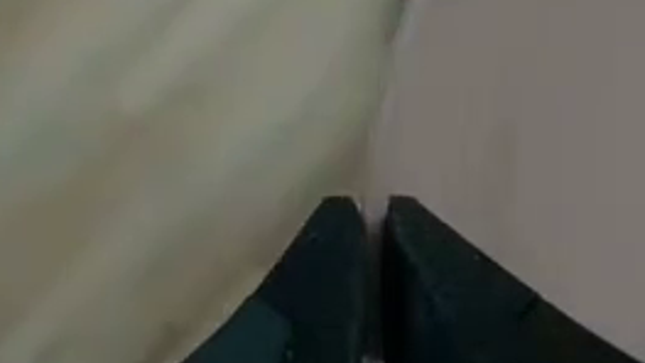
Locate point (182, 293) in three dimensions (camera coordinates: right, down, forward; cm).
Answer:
(-7.1, 5.5, 40.6)

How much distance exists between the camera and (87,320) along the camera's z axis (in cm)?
38.9

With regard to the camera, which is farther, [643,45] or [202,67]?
[202,67]

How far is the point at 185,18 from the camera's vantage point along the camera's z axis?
1.419ft

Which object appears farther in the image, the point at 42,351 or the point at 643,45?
the point at 42,351

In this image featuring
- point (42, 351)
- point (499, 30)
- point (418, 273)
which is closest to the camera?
point (418, 273)

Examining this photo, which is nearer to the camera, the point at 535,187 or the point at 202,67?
the point at 535,187

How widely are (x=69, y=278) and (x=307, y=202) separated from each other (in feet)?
0.424

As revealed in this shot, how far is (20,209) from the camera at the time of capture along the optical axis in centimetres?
38.7

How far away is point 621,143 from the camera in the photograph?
6.19 inches

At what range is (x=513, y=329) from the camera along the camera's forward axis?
0.071 meters

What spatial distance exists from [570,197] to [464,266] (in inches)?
3.03

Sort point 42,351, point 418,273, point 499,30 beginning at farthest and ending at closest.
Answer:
point 42,351
point 499,30
point 418,273

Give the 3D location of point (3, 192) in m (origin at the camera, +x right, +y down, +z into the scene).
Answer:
(-0.155, 0.005, 0.386)

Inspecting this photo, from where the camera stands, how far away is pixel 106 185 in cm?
40.3

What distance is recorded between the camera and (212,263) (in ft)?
1.358

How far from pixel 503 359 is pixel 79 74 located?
14.81 inches

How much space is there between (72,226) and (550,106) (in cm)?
29.8

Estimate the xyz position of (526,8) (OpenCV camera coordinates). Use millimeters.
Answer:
(37, -31, 142)

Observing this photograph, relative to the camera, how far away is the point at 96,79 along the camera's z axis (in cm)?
41.0

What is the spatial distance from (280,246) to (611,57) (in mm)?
292

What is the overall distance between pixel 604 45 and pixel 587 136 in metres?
0.018

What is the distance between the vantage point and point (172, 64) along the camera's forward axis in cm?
42.5
